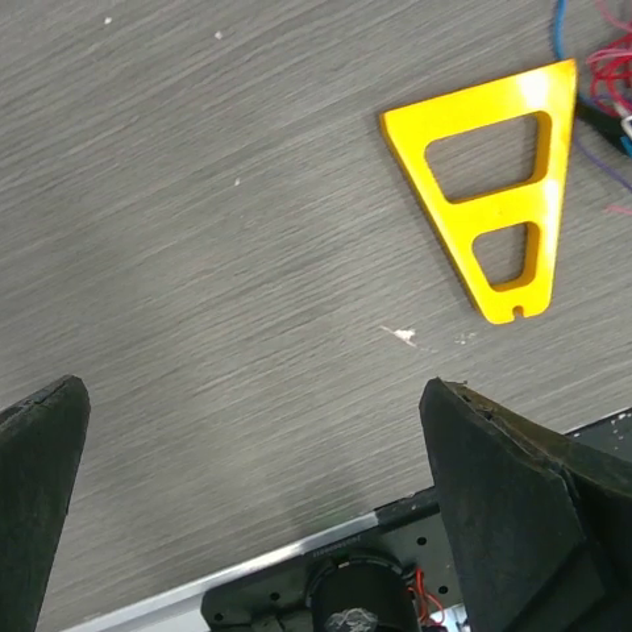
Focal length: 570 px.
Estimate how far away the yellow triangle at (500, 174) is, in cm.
30.0
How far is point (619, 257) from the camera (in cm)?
31.6
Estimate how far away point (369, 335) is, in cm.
32.8
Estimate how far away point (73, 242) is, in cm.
31.4
